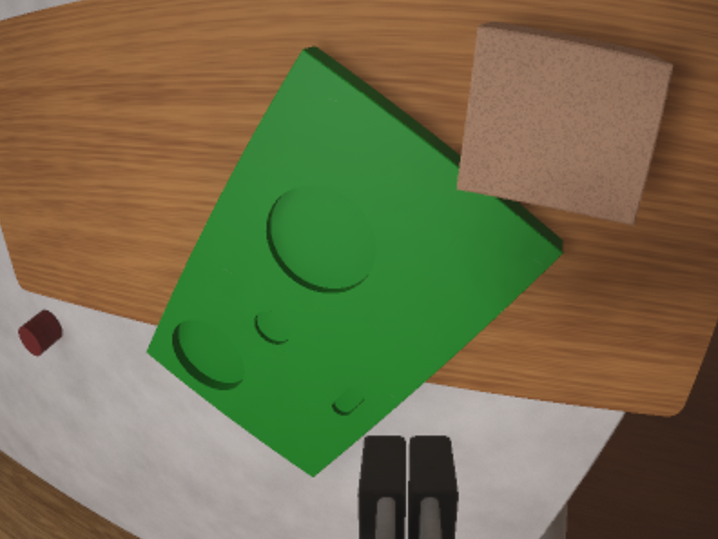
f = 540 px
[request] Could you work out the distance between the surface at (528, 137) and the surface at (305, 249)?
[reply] about 5.0in
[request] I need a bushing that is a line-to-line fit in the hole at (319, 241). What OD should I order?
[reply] about 2.1in
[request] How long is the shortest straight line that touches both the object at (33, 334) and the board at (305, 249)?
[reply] about 4.1in
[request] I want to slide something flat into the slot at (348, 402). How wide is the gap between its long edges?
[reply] about 0.4in
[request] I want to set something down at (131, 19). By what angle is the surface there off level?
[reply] about 0 degrees
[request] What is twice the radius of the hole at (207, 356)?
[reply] about 2.0in
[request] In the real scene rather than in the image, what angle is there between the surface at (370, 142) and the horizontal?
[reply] about 0 degrees
